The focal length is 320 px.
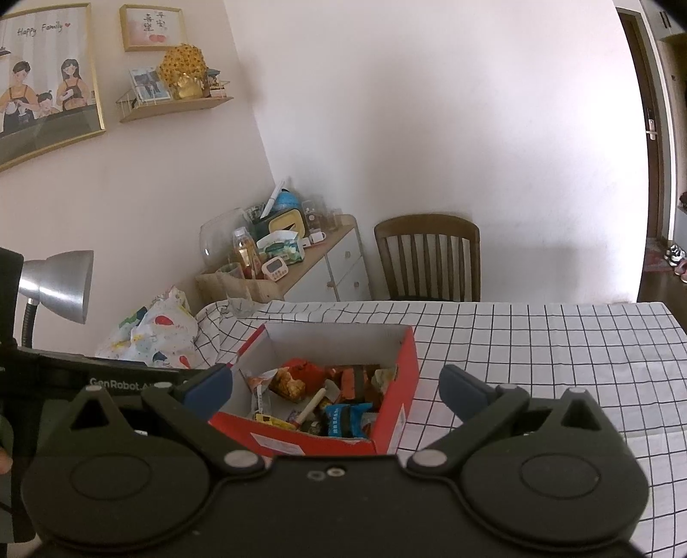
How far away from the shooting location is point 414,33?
0.819 m

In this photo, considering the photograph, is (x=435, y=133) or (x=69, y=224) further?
(x=435, y=133)

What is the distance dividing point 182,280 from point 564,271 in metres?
1.390

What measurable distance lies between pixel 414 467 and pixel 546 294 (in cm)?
133.6

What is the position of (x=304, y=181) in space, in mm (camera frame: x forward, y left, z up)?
(1301, 142, 477)

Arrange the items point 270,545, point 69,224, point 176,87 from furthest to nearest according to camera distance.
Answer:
point 176,87, point 69,224, point 270,545

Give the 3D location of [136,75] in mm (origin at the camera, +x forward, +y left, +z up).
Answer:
(641, 597, 648)

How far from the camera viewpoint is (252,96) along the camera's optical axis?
1.168 metres

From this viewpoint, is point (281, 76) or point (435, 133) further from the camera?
point (281, 76)

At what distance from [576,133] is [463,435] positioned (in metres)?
1.206

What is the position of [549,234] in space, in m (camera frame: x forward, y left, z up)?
(0.989, -0.790, 0.221)

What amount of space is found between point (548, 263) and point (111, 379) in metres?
1.314

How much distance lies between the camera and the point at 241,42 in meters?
1.037

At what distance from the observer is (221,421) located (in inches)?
15.46

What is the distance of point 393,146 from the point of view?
108.4cm

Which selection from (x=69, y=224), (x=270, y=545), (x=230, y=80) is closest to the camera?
(x=270, y=545)

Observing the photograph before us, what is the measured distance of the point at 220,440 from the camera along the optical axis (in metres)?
0.062

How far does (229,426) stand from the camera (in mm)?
390

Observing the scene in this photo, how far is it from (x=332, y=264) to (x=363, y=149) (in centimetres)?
46.5

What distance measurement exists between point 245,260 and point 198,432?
0.872 meters

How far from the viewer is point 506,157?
3.058ft

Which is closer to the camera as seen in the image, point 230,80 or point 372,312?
point 372,312

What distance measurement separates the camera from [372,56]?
3.031 feet
